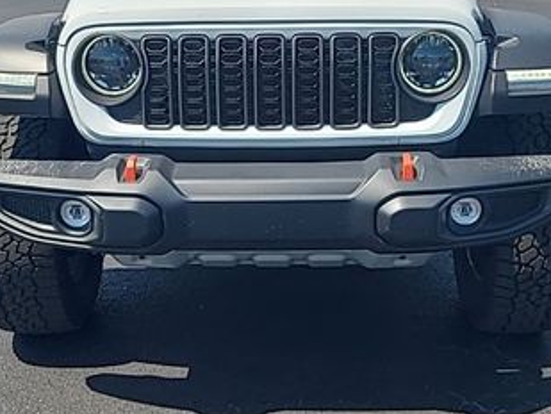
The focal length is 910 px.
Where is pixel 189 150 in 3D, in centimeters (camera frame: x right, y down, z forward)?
(-29, -19, 310)

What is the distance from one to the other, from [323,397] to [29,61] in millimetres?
1595

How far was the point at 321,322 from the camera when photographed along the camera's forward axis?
3975mm

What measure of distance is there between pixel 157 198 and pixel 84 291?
1187 millimetres

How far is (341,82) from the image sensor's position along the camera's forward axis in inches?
119

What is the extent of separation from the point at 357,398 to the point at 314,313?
760 millimetres

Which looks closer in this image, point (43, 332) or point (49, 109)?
point (49, 109)

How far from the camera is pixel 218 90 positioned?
9.97ft

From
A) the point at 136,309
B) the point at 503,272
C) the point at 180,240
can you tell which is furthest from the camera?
the point at 136,309

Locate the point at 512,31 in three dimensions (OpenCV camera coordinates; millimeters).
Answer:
(855, -633, 3234)

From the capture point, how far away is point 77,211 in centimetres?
293

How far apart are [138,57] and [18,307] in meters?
1.15

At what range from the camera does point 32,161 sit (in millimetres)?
3104

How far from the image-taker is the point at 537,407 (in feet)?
10.7

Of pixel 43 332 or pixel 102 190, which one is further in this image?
pixel 43 332

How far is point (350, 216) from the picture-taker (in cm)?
280

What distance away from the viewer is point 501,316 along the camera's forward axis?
354 cm

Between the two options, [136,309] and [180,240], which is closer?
[180,240]

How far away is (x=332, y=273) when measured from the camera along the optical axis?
14.9 ft

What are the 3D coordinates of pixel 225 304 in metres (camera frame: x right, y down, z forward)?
(-0.23, 0.44, 4.18)

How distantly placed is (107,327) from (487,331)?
160 centimetres

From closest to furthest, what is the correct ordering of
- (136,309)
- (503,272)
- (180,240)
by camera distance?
(180,240) → (503,272) → (136,309)

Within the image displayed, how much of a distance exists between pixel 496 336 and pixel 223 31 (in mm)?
1738
